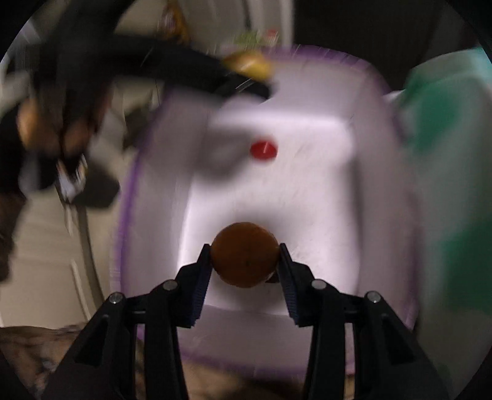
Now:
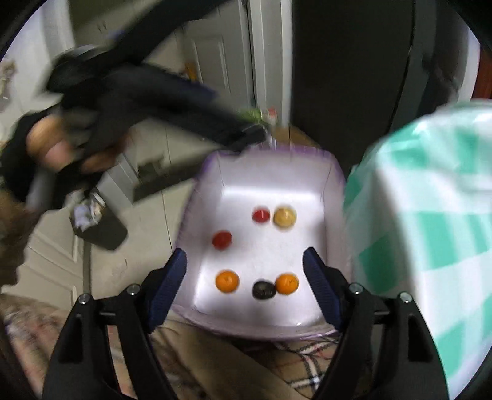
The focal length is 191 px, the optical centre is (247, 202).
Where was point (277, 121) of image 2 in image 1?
[278, 41]
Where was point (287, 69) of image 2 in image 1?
out of view
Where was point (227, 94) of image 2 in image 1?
[215, 17]
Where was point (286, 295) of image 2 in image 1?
hidden
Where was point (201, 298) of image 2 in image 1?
hidden
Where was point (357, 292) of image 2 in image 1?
on the gripper
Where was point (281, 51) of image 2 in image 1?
out of view
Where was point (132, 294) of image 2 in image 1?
on the gripper
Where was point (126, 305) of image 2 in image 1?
on the gripper
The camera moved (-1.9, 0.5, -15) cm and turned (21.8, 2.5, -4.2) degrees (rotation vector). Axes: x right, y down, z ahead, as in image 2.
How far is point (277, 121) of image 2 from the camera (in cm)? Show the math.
In image 1: (278, 41)
Lens distortion: too large to triangulate
Estimated depth ≈ 101.0 cm
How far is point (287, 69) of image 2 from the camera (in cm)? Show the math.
In image 1: out of view, so can't triangulate
Estimated depth ≈ 78.7 cm
